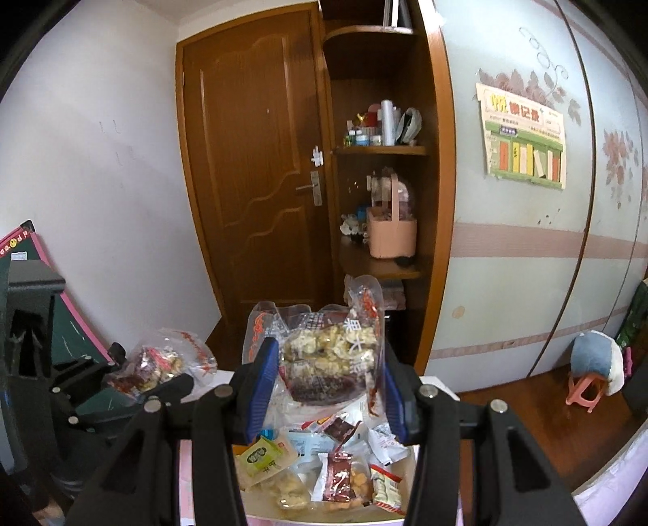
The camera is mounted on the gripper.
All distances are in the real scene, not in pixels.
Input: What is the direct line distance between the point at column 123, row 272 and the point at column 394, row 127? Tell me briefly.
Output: Just about 1.247m.
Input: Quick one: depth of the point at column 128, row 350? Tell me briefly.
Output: Somewhere near 0.827m.
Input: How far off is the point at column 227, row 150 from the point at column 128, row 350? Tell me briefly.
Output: About 1.164m apart.
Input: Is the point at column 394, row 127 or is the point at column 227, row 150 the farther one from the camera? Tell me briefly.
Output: Farther: the point at column 227, row 150
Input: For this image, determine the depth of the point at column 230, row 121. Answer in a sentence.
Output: Its depth is about 1.107m.
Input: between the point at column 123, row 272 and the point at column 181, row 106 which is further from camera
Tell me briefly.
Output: Farther: the point at column 181, row 106
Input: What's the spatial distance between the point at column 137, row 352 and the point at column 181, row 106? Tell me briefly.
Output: Roughly 1.588m.
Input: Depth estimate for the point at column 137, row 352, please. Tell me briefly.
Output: About 0.143m from the camera.
